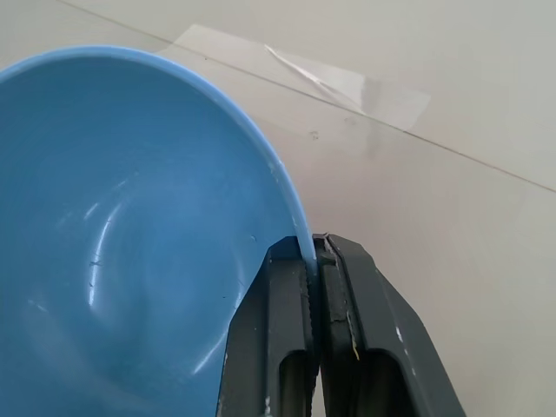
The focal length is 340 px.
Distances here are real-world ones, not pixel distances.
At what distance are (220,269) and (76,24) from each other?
0.273m

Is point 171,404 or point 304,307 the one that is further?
point 171,404

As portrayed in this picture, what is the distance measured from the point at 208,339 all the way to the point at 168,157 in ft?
0.223

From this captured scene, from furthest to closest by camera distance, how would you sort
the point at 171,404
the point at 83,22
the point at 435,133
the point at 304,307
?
the point at 83,22
the point at 435,133
the point at 171,404
the point at 304,307

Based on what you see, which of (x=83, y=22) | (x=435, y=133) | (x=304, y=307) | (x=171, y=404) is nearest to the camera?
(x=304, y=307)

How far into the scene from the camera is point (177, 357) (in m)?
0.128

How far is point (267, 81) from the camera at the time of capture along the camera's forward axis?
0.224 meters

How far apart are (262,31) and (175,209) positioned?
17.8cm

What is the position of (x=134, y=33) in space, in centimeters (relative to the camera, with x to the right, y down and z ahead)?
(-10.8, -13.7, 26.5)

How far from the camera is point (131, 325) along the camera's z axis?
13.2cm

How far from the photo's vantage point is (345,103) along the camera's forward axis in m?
0.208

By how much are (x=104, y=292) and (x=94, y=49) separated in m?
0.093

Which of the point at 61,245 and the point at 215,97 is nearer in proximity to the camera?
the point at 215,97

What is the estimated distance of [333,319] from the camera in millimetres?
63

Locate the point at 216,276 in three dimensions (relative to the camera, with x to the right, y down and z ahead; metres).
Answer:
(-0.021, 0.025, 0.127)

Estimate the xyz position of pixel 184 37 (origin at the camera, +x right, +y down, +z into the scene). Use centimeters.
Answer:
(-6.6, -12.8, 25.5)

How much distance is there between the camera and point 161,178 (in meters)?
0.126

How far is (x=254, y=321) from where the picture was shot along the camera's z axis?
6.3 cm

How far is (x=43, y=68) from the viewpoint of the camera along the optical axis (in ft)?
0.274

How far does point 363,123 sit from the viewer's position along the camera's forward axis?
19.9 centimetres

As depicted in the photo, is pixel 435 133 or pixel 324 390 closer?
pixel 324 390

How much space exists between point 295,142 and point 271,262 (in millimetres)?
134

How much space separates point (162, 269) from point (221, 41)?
186mm
